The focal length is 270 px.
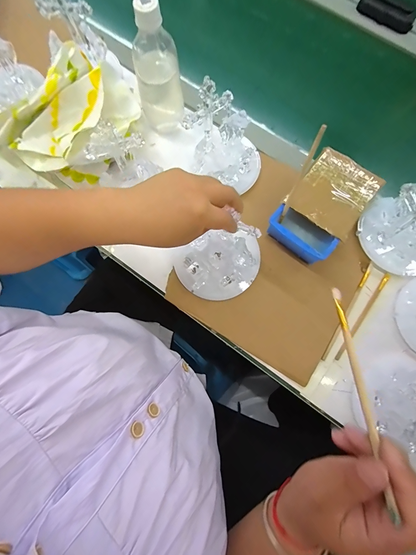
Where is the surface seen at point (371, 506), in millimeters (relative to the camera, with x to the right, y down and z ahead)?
(112, 157, 182)

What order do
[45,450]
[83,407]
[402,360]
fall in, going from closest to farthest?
[45,450]
[83,407]
[402,360]

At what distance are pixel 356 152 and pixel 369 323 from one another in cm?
50.7

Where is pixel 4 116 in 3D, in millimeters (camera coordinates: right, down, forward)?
(-306, -242, 403)

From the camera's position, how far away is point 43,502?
17.1 centimetres

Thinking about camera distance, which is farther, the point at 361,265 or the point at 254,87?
the point at 254,87

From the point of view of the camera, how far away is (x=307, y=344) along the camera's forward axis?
15.22 inches

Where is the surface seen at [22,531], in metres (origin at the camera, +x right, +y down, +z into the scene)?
(-0.110, 0.150, 0.158)

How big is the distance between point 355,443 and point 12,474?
0.765 feet

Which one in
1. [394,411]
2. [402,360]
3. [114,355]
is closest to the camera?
[114,355]

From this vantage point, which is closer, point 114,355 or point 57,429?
point 57,429

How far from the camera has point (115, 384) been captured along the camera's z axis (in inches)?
9.39

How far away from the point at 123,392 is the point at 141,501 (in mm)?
81

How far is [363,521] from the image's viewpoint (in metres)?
0.181

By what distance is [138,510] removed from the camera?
0.195 metres

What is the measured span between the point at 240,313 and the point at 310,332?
4.13 inches

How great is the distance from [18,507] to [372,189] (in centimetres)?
49.4

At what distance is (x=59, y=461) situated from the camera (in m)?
0.188

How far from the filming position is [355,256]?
42.3 centimetres

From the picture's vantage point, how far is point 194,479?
0.237 meters

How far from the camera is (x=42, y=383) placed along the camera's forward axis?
204 millimetres

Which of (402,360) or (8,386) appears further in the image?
(402,360)

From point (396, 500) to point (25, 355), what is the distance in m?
0.279
